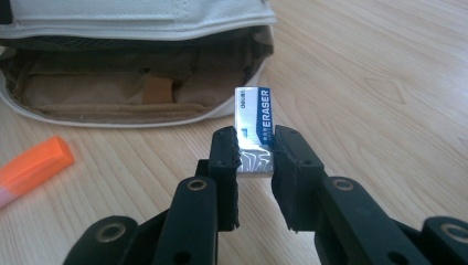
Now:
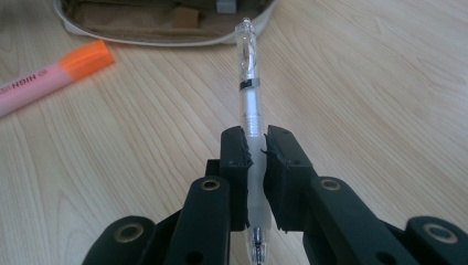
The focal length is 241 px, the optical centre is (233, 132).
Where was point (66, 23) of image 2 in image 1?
[11, 106]
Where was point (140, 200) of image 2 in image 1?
out of view
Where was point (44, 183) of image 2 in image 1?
out of view
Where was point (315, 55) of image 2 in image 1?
[325, 139]
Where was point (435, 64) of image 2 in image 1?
out of view
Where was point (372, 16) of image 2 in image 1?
[390, 78]
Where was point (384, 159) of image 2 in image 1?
out of view
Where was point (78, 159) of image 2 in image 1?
out of view
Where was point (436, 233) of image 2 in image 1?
on the gripper
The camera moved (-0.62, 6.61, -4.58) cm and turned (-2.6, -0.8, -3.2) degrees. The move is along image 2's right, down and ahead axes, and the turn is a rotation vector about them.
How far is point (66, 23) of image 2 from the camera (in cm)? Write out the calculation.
Same point in image 1: (11, 106)
Lens distortion: small
Without the rotation = (11, 106) rotated by (2.6, 0.8, 3.2) degrees = (18, 83)
Parallax in y = 83 − 23 = 60 px
Pixels from centre = 83 − 132 = -49 px
Depth = (focal length × move down − pixels from centre × move ahead) / parallax = (241 × 6.61 − (-49) × (-4.58)) / 60 = (1593.01 − 224.42) / 60 = 1368.59 / 60 = 22.8 cm
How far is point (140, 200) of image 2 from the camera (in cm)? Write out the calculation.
Same point in image 1: out of view, so can't triangulate
Depth ≈ 15.8 cm
